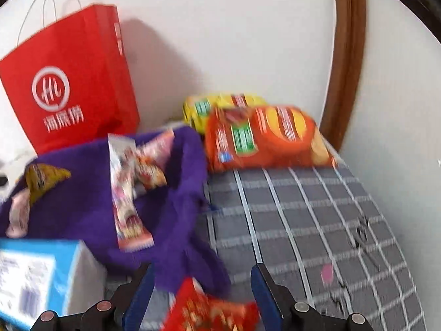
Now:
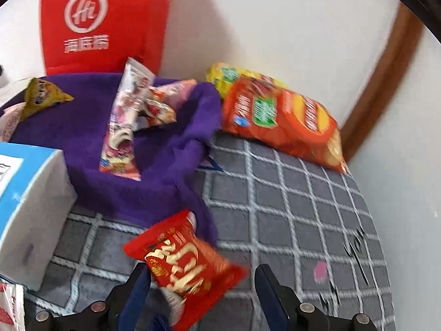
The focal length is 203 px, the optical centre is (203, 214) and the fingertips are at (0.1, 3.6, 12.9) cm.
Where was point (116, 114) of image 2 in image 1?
[116, 192]
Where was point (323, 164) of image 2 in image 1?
[313, 165]
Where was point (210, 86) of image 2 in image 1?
[189, 130]
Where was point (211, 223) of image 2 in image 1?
[221, 264]
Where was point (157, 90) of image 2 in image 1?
[142, 155]
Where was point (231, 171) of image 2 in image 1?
[228, 207]
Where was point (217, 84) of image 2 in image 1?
[194, 124]
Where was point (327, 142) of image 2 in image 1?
[310, 144]
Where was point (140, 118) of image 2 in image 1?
[136, 186]
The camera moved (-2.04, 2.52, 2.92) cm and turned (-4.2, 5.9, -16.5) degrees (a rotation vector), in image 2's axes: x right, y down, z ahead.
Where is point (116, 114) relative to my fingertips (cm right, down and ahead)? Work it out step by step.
Match in image 1: (116, 192)
Lens distortion: too large to triangulate
Depth ≈ 15.5 cm
Right of the camera ≈ -7.8 cm
Down from the camera ≈ -9.0 cm
From the fingertips = (right, down, depth) - fingertips = (-7.8, -9.0, 15.5) - (0.1, 3.6, 12.9) = (-7.9, -12.6, 2.6) cm
If I closed now, would that point be between the fingertips? no
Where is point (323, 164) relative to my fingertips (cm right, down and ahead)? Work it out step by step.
Match in image 1: (313, 165)
Lens distortion: too large to triangulate
Depth ≈ 25.0 cm
Right of the camera ≈ 17.4 cm
Down from the camera ≈ -7.1 cm
From the fingertips = (right, down, depth) - fingertips = (17.4, -7.1, 25.0) - (0.1, 3.6, 12.9) = (17.3, -10.7, 12.1) cm
If I closed now, would that point be between the fingertips? no
